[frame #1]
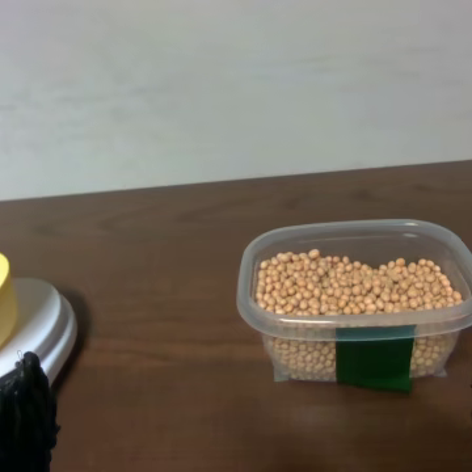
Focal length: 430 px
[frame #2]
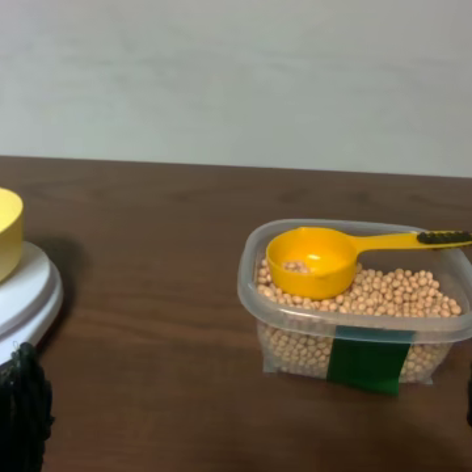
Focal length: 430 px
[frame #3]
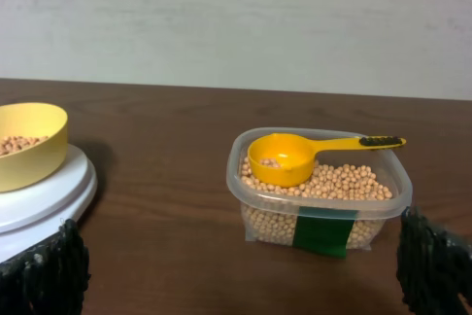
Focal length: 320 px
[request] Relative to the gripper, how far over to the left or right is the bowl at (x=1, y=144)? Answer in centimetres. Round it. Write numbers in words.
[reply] Left twenty-five centimetres.
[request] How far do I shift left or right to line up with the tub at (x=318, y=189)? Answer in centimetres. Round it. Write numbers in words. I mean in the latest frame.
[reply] Right eight centimetres.
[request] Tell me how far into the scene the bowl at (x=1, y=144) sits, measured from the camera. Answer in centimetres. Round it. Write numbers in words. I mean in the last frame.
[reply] Thirty-four centimetres.
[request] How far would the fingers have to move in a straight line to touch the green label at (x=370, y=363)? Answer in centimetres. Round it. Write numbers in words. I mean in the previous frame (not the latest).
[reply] Twenty centimetres.
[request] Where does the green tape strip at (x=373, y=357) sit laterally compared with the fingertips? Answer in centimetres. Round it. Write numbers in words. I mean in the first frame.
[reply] Right eight centimetres.
